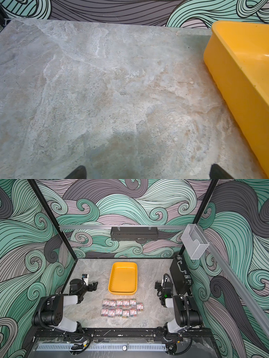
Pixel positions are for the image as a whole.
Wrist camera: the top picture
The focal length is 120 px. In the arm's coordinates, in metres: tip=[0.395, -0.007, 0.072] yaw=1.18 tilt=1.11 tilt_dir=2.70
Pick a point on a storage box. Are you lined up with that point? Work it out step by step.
Storage box: pixel (240, 101)
Going straight down, the gripper lands at: (142, 178)
Gap right in the image ~ 0.144 m
Gap up in the image ~ 0.091 m
Image right, in the arm's axes = (cos(yaw), sin(yaw)) = (cos(1.18), sin(1.18)) = (0.381, 0.925)
Image up, in the arm's axes = (-sin(yaw), cos(yaw)) = (-0.925, 0.381)
Move = gap right * image right + gap up * image up = 0.144 * (0.381, 0.925) + 0.091 * (-0.925, 0.381) = (-0.029, 0.168) m
Target = tip + move = (0.395, -0.007) + (-0.029, 0.168) = (0.366, 0.161) m
Distance to move = sqrt((-0.029)**2 + 0.168**2) = 0.170 m
Lined up (within 0.02 m)? 0.170 >= 0.02, so no
